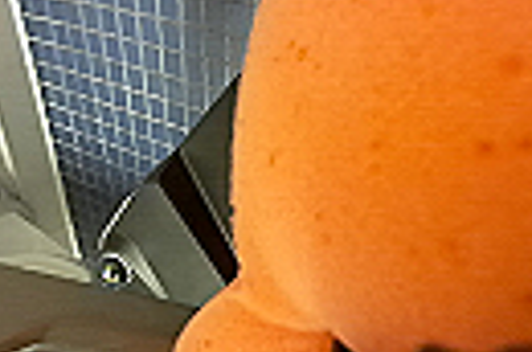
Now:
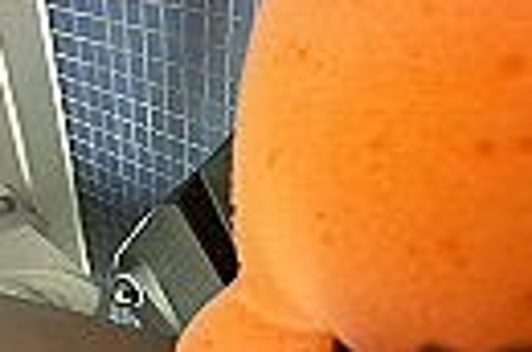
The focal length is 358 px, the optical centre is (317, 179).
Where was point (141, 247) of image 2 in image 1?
[127, 227]
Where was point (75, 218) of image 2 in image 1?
[63, 205]
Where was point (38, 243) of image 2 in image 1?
[27, 231]
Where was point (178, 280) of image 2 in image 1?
[165, 257]
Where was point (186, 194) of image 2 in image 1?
[166, 173]
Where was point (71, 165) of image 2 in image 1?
[54, 152]
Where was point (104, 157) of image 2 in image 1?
[84, 140]
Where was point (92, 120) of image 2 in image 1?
[69, 104]
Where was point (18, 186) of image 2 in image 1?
[1, 174]
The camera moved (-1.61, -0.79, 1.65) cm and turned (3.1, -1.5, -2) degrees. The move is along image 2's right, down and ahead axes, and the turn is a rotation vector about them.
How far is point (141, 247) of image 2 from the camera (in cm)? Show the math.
Same point in image 1: (127, 227)
Lens distortion: small
With the camera's turn undone = (127, 227) rotated by (-3.1, 1.5, 2) degrees = (135, 240)
Shift in y = 240 - 247 = -7 px, too small to triangulate
Depth ≈ 46.7 cm
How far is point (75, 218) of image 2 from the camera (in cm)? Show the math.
Same point in image 1: (63, 205)
Lens distortion: small
With the camera's turn undone = (63, 205) rotated by (-3.1, 1.5, 2) degrees = (75, 215)
Shift in y = 215 - 218 = -3 px, too small to triangulate
Depth ≈ 107.1 cm
